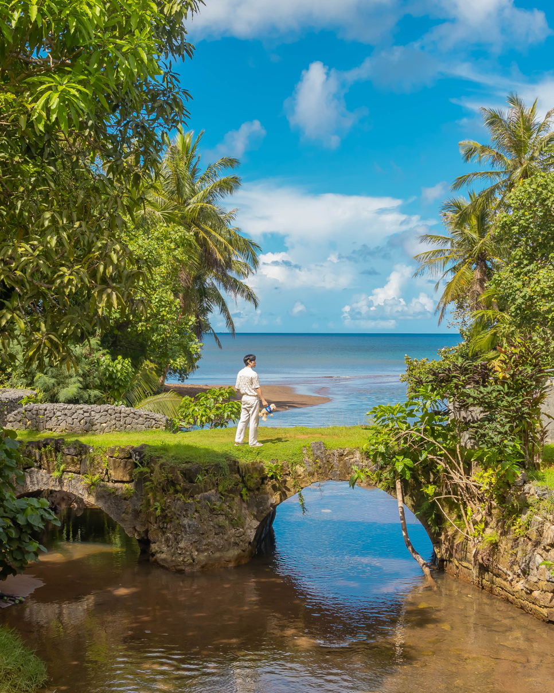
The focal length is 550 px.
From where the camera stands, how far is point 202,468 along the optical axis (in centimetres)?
1052

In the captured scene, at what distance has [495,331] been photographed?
18516 millimetres

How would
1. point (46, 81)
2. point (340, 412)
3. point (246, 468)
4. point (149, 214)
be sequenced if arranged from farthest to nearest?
point (340, 412) → point (149, 214) → point (246, 468) → point (46, 81)

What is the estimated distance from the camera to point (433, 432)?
10.2 meters

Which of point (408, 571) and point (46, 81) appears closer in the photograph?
point (46, 81)

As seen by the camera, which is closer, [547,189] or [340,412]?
[547,189]

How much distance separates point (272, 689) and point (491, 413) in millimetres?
5493

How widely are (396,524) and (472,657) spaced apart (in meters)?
6.62

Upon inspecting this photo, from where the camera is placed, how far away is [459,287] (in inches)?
979

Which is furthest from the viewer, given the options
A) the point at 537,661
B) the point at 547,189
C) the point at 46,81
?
the point at 547,189

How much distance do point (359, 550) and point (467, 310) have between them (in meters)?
15.6

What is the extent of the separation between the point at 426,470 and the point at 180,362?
10334mm

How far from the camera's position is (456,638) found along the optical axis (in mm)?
8164

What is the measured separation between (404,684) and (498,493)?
3.70 meters

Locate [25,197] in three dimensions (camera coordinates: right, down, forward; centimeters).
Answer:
(-277, -164, 604)

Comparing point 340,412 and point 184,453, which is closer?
point 184,453

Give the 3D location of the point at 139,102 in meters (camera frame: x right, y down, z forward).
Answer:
(-1.48, -2.62, 5.90)

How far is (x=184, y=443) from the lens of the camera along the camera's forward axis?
1180 centimetres

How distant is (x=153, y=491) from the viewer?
10.6m

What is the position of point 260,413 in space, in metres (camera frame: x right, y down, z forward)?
(-0.32, 1.31, 10.73)

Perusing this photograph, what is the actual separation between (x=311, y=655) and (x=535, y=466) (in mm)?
4951

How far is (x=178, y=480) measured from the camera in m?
10.5

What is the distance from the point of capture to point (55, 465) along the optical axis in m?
11.3
